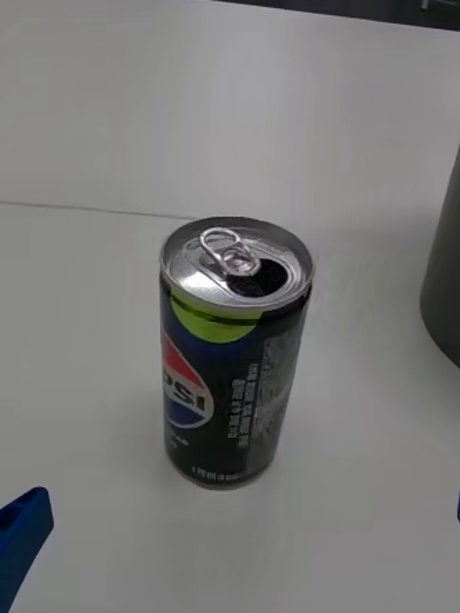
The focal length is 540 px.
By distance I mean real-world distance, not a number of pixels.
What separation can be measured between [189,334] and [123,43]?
601mm

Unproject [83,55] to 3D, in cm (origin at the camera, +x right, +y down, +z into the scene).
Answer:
(-16.1, -27.7, 63.1)

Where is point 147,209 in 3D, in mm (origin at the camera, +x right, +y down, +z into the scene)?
(-59, -69, 401)

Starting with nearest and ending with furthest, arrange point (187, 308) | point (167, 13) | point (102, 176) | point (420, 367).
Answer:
point (187, 308)
point (420, 367)
point (102, 176)
point (167, 13)

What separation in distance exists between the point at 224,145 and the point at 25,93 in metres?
0.206

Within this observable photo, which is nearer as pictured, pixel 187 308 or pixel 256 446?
pixel 187 308

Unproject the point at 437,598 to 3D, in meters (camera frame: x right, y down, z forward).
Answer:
(0.081, 0.115, 0.200)

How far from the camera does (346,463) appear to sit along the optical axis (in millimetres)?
246

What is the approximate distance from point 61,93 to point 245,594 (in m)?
0.501

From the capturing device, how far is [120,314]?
1.032 feet

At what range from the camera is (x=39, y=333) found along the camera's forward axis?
0.979 ft

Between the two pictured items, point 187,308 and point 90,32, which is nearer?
point 187,308

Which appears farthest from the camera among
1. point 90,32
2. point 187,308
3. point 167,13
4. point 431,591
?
point 167,13

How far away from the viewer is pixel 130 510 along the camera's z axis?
0.730 ft

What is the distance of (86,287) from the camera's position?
0.330 m

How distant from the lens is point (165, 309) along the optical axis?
183 mm

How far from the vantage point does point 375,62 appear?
2.310ft

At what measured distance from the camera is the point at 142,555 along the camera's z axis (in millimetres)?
208

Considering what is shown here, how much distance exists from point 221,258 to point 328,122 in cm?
41.4

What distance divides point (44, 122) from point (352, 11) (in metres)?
3.469

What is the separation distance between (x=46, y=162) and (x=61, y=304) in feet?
0.573

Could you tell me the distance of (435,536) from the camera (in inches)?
8.68

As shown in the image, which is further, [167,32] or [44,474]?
[167,32]
